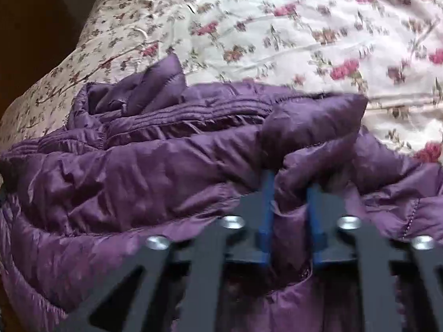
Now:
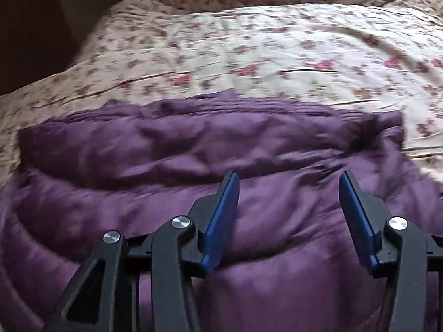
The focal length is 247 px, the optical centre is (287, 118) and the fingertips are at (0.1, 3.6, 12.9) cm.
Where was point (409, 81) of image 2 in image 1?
[385, 16]
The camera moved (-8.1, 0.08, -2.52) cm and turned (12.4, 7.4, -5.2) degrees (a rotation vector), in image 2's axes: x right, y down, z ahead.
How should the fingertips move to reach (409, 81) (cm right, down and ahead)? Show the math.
Match in image 1: (385, 16)
Lens distortion: large, but it mostly cancels out here
With the camera's turn undone = (385, 16) rotated by (-12.4, -7.4, 5.2) degrees = (351, 84)
Disparity in x = 351 - 409 = -58 px
Pixels from centre = 351 - 287 = 64 px
Depth = (focal length * move right - pixels from centre * move ahead) / disparity = (247 * (-8.1) - 64 * (-2.52)) / (-58) = (-2000.7 - (-161.28)) / (-58) = -1839.42 / (-58) = 31.7 cm
Right of the camera ≈ 17.3 cm
Down from the camera ≈ -5.4 cm
From the fingertips = (right, down, depth) - fingertips = (17.3, -5.4, 31.7) - (0.1, 3.6, 12.9) = (17.2, -9.0, 18.8) cm
Would the fingertips close on that exact spot? no
